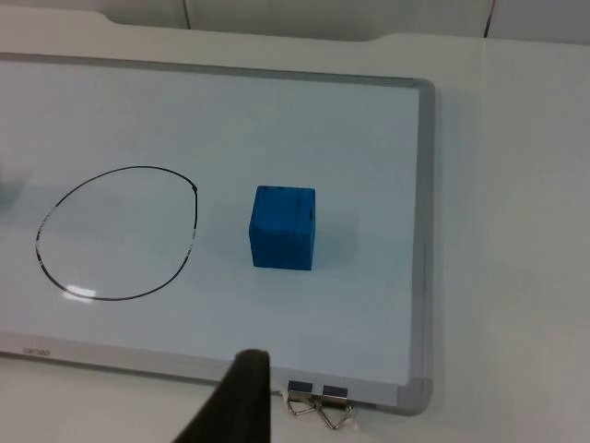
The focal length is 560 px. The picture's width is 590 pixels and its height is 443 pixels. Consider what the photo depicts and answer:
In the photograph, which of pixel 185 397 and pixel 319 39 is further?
pixel 319 39

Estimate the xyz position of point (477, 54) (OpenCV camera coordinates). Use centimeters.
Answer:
(21.7, -21.6, 67.2)

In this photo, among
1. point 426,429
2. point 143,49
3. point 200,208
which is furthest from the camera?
point 143,49

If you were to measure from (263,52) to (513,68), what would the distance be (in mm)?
295

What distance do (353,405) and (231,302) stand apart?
12.5 centimetres

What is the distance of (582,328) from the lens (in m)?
0.430

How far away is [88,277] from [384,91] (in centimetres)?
36.8

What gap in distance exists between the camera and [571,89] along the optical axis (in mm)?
623

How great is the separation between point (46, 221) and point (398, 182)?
1.070ft

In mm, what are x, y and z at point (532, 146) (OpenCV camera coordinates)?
(238, -91, 565)

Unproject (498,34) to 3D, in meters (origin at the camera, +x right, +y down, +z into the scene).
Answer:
(0.251, -0.248, 0.696)

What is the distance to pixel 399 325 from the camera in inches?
17.01

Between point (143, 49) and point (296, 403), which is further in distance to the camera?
point (143, 49)

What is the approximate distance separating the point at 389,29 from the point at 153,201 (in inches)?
15.43

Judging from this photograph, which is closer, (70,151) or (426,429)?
(426,429)

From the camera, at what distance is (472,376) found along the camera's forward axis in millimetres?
408

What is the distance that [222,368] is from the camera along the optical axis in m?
0.415

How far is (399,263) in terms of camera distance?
47.0cm

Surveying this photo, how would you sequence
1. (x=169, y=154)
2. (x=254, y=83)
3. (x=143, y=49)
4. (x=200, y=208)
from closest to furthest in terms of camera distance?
(x=200, y=208) → (x=169, y=154) → (x=254, y=83) → (x=143, y=49)

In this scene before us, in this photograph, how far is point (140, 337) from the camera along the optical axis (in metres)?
0.433

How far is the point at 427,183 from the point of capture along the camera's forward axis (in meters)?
0.530

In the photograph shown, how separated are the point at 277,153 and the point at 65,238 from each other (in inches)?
8.42

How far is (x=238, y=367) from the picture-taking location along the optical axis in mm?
106
